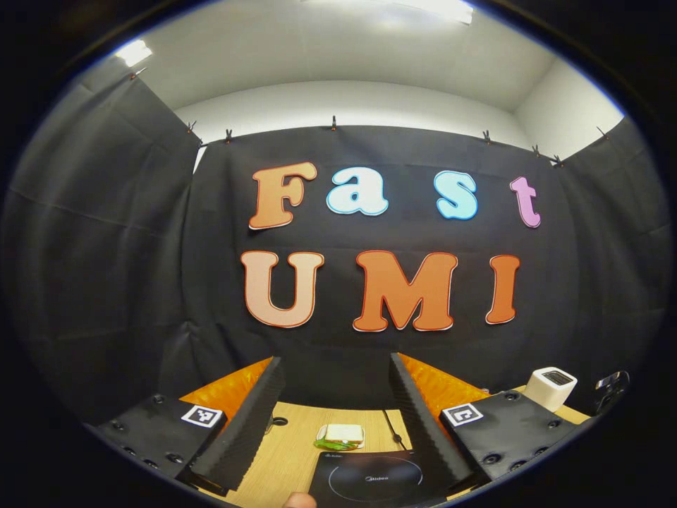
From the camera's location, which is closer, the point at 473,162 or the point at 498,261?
the point at 498,261

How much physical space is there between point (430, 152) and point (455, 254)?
1.771 feet

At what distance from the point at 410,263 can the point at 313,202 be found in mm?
457

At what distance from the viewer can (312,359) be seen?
2.453 feet

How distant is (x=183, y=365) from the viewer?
0.628 meters

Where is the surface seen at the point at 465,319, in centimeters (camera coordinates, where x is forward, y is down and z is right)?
(68.5, 26.5, 45.9)

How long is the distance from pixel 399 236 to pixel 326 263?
0.286 meters

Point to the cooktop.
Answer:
(374, 478)

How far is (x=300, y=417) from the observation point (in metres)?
0.555

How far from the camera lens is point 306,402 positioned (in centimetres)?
72.1

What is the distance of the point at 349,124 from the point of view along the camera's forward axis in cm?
107.5

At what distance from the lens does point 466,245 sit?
743mm

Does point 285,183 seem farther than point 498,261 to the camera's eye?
Yes

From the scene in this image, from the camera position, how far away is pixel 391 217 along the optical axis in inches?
31.94

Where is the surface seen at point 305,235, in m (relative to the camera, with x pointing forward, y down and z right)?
(0.837, -0.080, -0.126)

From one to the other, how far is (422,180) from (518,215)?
18.62 inches

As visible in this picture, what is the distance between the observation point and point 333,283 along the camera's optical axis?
784mm

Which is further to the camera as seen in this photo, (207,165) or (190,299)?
(207,165)
